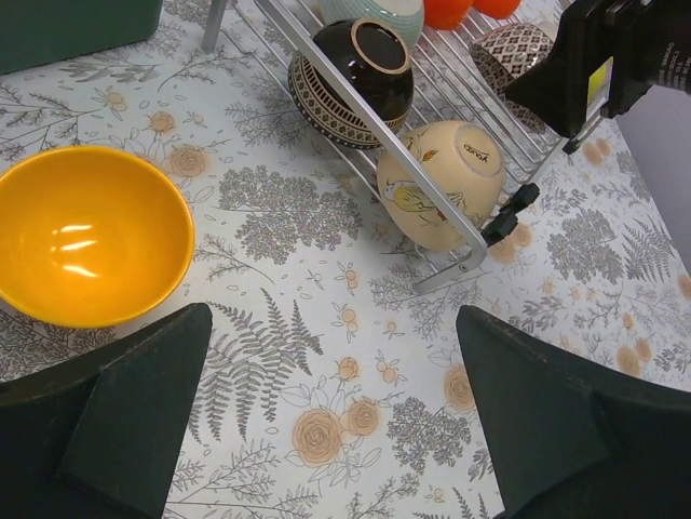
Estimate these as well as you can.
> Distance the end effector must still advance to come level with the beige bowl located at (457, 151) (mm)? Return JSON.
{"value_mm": 188}
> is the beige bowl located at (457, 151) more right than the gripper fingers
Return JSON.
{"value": true}
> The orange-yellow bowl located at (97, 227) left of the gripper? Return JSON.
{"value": true}
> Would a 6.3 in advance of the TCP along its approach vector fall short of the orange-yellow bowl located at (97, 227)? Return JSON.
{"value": false}
